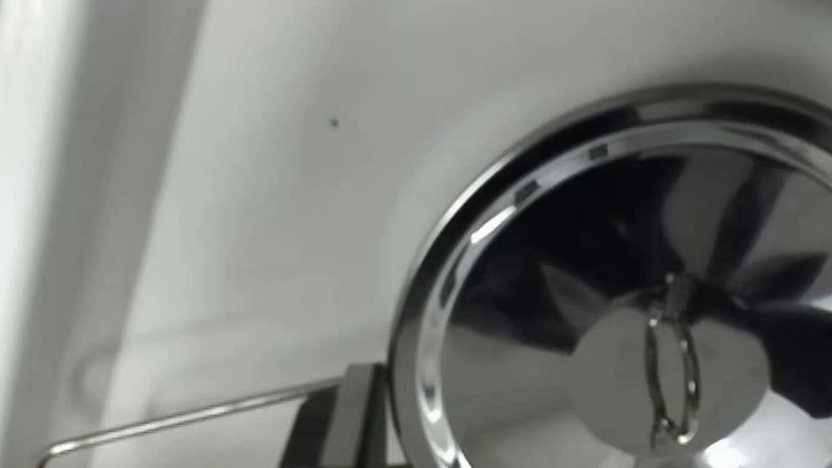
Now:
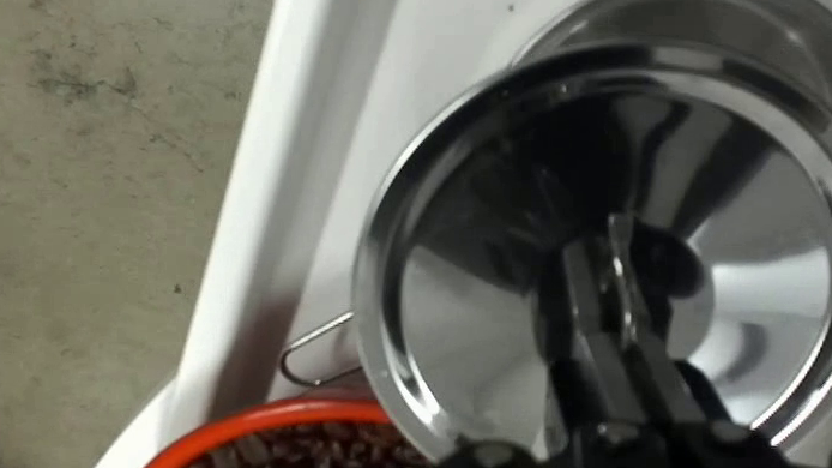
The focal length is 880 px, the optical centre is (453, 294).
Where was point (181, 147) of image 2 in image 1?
hidden
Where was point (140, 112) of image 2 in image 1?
out of view
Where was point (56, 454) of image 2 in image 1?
out of view
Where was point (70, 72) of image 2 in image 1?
out of view
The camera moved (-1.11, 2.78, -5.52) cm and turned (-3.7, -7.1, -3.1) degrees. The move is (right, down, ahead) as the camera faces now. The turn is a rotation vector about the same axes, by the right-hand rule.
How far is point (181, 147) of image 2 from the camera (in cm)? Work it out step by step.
Same point in image 1: hidden, so can't triangulate
Depth by eye ≈ 105.8 cm
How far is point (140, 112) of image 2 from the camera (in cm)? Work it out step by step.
Same point in image 1: out of view, so can't triangulate
Depth by eye ≈ 104.7 cm
